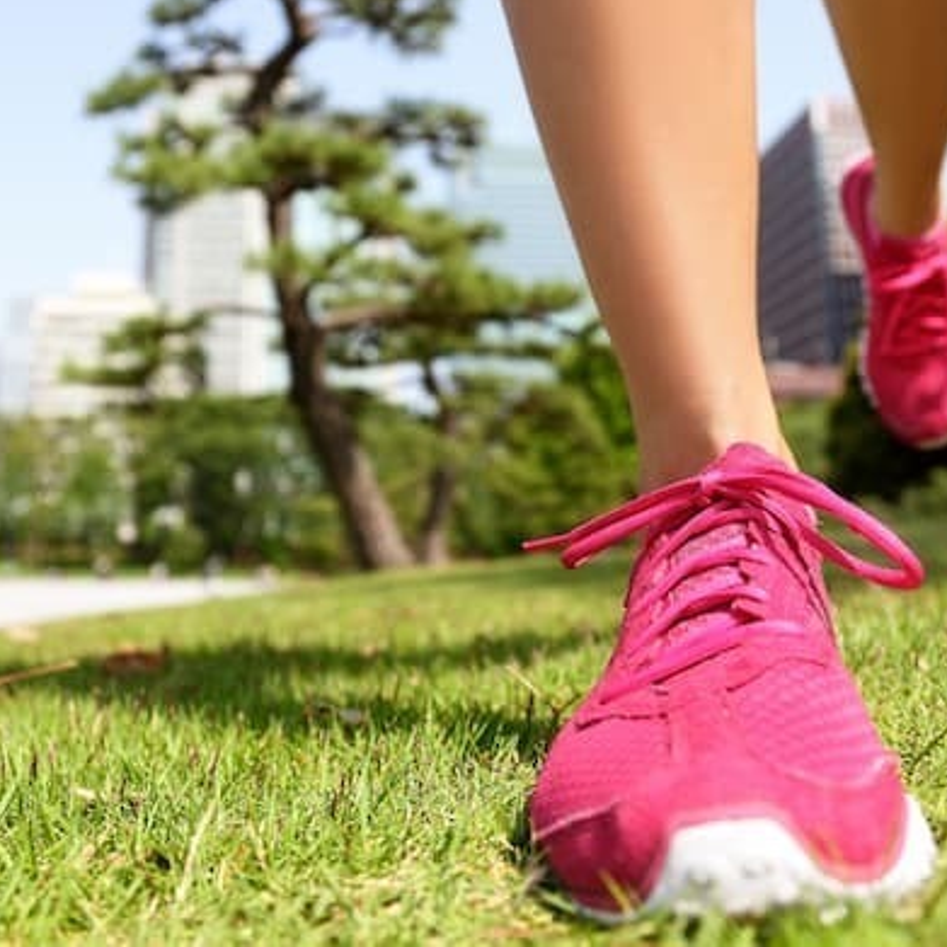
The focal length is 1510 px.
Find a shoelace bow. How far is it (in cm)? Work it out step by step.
Location: (742, 553)
Opposite edges: (529, 548), (887, 529)
Apparent size = √((887 - 529)² + (548 - 529)²) = 359 px
Physical size ≈ 11.3 cm
Distance = focal length × physical size / apparent size = 1510 × 11.3 / 359 = 47.5 cm
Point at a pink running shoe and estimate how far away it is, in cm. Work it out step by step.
Location: (727, 715)
Opposite edges: (718, 909), (742, 444)
Apparent size = √((742 - 718)² + (909 - 444)²) = 466 px
Physical size ≈ 12.6 cm
Distance = focal length × physical size / apparent size = 1510 × 12.6 / 466 = 40.8 cm
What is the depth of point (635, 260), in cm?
47.6
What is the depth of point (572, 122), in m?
0.49
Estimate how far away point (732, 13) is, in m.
0.49
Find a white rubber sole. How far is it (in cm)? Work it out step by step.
Location: (768, 873)
Opposite edges: (580, 909), (933, 858)
Apparent size = √((933 - 580)² + (909 - 858)²) = 357 px
Physical size ≈ 8.6 cm
Distance = focal length × physical size / apparent size = 1510 × 8.6 / 357 = 36.4 cm
